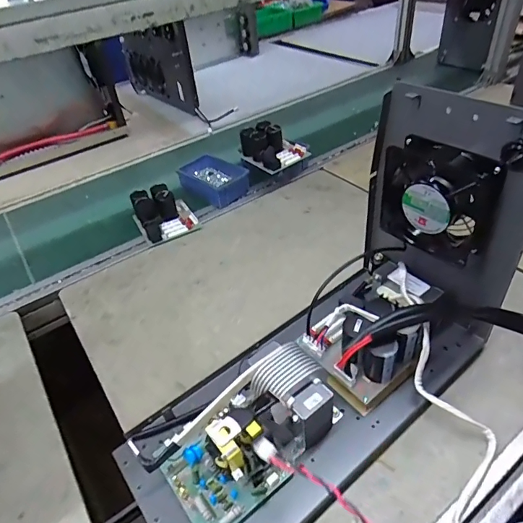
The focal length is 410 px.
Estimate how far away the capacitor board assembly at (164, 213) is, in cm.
81.3
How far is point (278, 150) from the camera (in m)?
0.854
